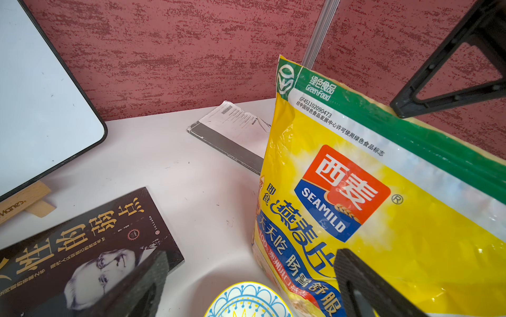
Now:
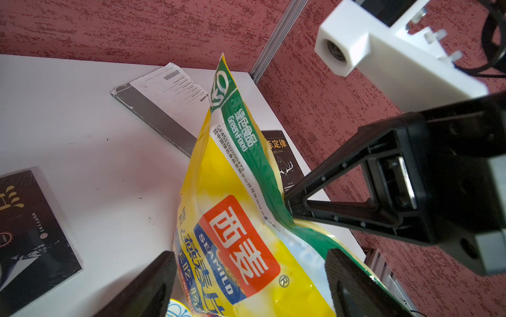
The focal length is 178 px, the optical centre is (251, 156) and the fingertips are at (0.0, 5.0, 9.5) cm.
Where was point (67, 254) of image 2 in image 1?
[173, 247]
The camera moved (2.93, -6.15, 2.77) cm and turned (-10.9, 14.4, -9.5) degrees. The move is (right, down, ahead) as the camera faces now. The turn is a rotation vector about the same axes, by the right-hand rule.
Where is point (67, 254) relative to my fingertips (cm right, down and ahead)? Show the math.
In image 1: (173, 247)
Lens distortion: small
Corrected for the turn = (173, 247) rotated by (10.9, -14.4, 9.5) degrees = (107, 200)
Shift in y = 200 - 254 = -54 px
Pixels from centre = 200 - 156 = 44 px
Depth = (focal length * move down - pixels from centre * move ahead) / shift = (178 * (-6.15) - 44 * 2.77) / (-54) = (-1094.7 - 121.88) / (-54) = -1216.58 / (-54) = 22.5 cm
Right of the camera ≈ -23.4 cm
Down from the camera ≈ 11.6 cm
From the fingertips = (right, down, depth) - fingertips = (-23.4, 11.6, 22.5) - (0.0, 5.0, 9.5) = (-23.4, 6.6, 13.0) cm
Between the fingers? no
